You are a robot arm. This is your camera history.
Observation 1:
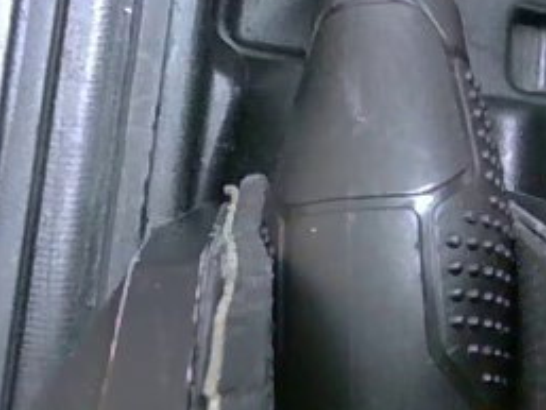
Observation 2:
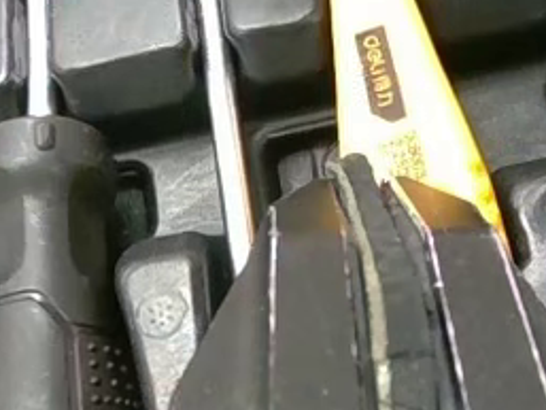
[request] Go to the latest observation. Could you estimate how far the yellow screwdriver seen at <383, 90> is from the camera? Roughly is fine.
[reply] About 106 mm.
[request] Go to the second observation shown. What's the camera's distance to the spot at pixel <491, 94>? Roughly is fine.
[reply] It's roughly 126 mm from the lens.
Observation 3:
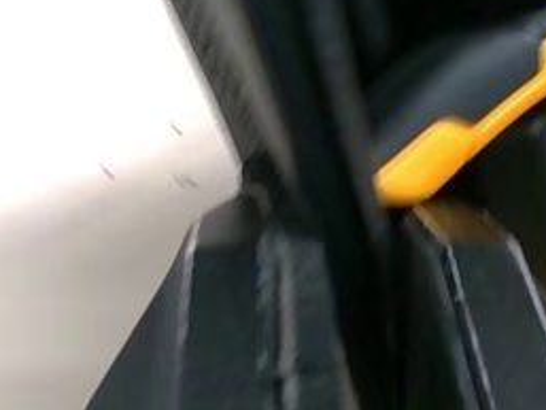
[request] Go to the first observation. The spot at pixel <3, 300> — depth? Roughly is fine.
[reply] Looks like 94 mm.
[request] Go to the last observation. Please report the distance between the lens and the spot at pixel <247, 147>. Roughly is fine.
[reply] The camera is 87 mm from the spot at pixel <247, 147>.
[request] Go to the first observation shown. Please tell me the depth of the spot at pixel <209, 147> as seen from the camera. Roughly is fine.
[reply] 103 mm from the camera.
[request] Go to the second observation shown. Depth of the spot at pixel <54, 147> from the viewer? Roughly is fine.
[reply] It's 118 mm away.
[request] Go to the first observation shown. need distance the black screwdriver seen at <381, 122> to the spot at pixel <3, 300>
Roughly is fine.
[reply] Around 46 mm.
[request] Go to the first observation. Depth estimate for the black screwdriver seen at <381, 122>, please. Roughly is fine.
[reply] About 85 mm.
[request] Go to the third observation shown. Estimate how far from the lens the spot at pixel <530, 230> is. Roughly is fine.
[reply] I'd say 93 mm.
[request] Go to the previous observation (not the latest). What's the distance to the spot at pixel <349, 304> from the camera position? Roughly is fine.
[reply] Maybe 66 mm.
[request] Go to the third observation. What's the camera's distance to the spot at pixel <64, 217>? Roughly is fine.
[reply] About 194 mm from the camera.
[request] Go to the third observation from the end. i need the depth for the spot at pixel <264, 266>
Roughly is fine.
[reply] Approximately 77 mm.
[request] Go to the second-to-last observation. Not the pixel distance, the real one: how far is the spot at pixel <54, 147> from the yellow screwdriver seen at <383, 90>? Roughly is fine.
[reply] I'd say 46 mm.
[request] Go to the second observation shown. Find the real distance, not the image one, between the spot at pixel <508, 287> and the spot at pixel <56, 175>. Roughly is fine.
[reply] 70 mm or so.
